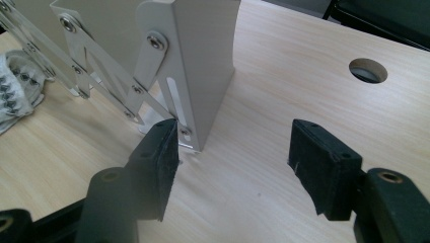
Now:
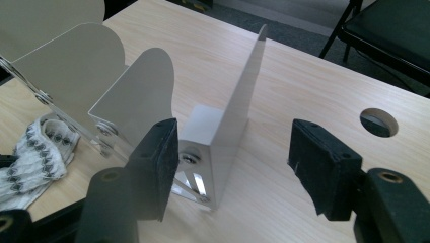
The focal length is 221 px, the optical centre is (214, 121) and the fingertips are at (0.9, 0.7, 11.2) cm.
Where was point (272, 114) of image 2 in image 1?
[259, 65]
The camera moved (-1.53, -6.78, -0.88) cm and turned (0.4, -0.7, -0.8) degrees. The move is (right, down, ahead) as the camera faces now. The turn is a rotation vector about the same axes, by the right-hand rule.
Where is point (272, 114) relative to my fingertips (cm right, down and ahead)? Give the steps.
Match in image 1: (259, 65)
Lens distortion: small
Without the rotation = (259, 65) rotated by (-0.4, 0.7, 0.8) degrees = (263, 67)
Disparity in y = 67 - 114 = -47 px
Pixels from centre = 67 - 121 = -54 px
Depth = (focal length * move down - pixels from centre * move ahead) / disparity = (221 * (-6.78) - (-54) * (-0.88)) / (-47) = (-1498.38 - 47.52) / (-47) = -1545.9 / (-47) = 32.9 cm
Right of the camera: about 8.6 cm
Down from the camera: about -0.9 cm
From the fingertips = (right, down, depth) - fingertips = (8.6, -0.9, 32.9) - (0.9, 0.7, 11.2) = (7.7, -1.6, 21.7) cm
Between the fingers? no
